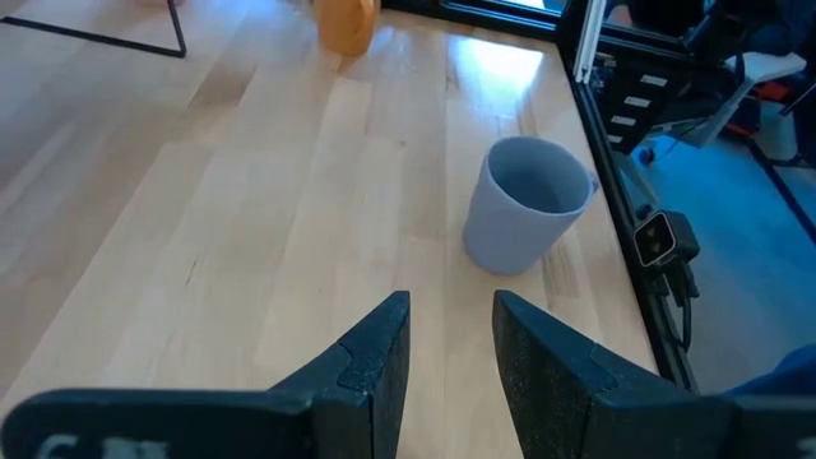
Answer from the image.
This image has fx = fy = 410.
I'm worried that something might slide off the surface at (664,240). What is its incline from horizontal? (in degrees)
78

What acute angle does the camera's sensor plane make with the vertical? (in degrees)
51

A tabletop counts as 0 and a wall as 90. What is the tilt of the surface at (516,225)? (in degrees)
84

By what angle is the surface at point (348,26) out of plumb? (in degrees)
6

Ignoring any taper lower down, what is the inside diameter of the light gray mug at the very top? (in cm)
8.1

